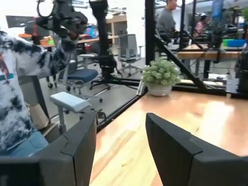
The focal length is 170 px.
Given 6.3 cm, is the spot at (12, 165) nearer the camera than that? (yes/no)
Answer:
Yes
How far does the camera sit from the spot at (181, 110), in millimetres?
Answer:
The spot at (181, 110) sits about 521 mm away.
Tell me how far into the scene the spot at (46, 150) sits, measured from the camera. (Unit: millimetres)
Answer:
57 mm.
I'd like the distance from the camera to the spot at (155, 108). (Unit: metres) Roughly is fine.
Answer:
It's about 0.54 m away.
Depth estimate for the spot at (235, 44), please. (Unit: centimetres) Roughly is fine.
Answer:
Somewhere near 222 cm.
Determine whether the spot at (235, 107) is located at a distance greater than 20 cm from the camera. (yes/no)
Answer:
Yes
